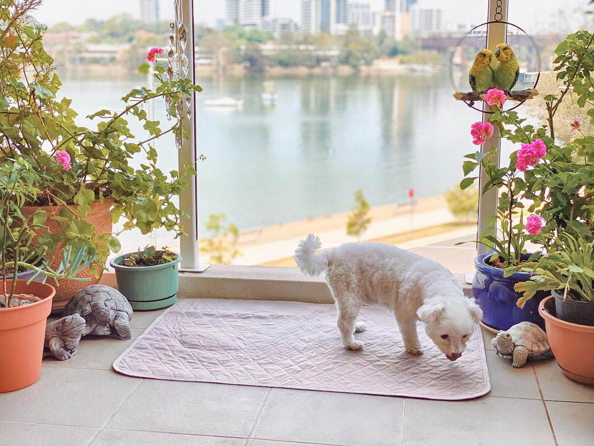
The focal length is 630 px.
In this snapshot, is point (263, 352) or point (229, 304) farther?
point (229, 304)

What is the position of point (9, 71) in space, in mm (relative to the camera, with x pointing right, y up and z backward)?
(-1160, 610, -2559)

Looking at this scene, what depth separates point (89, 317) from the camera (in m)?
2.56

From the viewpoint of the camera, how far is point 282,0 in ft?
45.2

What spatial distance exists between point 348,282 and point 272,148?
14.2 m

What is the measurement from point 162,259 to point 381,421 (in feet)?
4.61

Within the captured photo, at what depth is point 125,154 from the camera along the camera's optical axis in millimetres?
2607

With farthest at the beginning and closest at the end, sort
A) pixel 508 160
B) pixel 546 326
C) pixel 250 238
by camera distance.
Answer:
1. pixel 250 238
2. pixel 508 160
3. pixel 546 326

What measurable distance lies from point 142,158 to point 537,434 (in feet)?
6.90

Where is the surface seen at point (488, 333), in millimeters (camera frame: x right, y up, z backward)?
(786, -454, -2600)

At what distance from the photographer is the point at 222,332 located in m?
2.67

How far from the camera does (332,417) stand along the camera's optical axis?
197 cm

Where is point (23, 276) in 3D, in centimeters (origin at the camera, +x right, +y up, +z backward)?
(-108, -21, -250)

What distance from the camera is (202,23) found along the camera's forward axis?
14.3 m

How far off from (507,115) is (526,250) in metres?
0.57

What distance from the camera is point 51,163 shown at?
2.47 metres

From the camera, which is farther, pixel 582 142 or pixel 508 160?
pixel 508 160

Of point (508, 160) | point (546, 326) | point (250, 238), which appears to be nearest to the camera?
point (546, 326)

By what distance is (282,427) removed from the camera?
190cm

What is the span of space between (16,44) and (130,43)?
10342 millimetres

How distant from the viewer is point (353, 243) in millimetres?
2539

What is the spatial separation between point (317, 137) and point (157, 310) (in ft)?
46.0

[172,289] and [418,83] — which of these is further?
[418,83]
